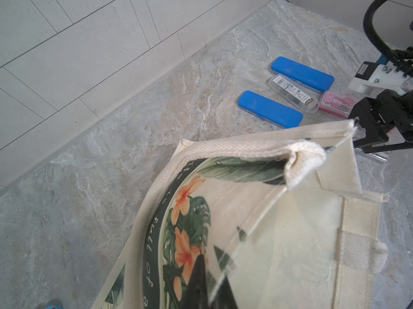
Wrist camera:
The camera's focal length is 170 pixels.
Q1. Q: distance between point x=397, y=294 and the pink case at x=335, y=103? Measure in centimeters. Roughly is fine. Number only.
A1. 36

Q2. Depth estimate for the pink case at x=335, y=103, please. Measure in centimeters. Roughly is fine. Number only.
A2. 41

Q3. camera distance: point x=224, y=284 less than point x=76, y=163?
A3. Yes.

